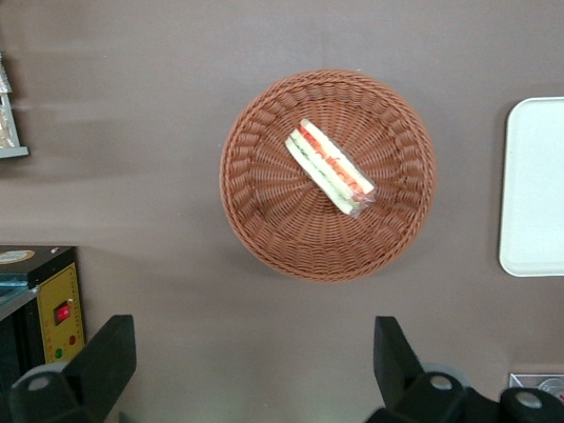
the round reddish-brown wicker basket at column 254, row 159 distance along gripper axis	44.4 centimeters.
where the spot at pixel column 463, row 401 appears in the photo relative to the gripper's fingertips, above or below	Below.
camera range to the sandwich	51.0 centimeters.
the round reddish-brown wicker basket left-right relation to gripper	Left.
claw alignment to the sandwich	Right 6.6 centimeters, then up 2.3 centimeters.
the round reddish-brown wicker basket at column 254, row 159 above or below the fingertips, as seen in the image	Above.
